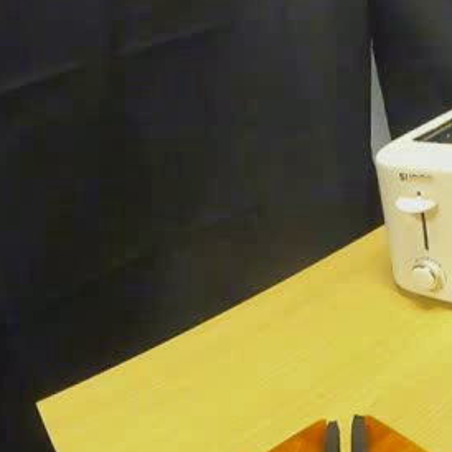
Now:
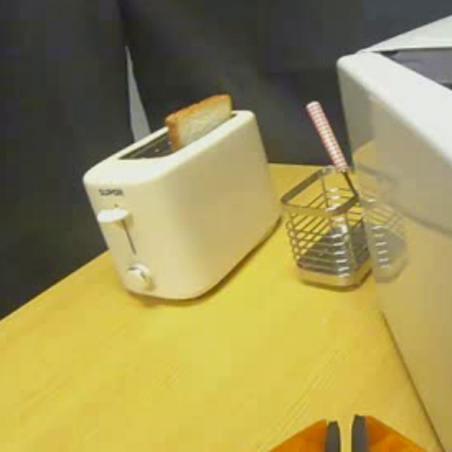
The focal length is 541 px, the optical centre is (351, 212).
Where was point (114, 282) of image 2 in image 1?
[380, 277]
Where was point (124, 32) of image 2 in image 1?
[369, 7]
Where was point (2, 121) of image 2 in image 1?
[238, 89]
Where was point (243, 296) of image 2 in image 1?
out of view
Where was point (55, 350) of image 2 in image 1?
[311, 348]
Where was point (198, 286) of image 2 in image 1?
out of view
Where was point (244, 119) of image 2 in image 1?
out of view
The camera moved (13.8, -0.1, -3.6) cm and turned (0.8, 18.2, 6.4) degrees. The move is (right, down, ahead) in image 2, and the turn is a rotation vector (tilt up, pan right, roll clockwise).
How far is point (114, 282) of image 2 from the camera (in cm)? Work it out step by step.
Match in image 1: (380, 277)
Lens distortion: too large to triangulate
Depth ≈ 61.0 cm
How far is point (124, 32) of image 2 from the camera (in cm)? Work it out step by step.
Match in image 1: (369, 7)
Lens distortion: too large to triangulate
Depth ≈ 95.0 cm
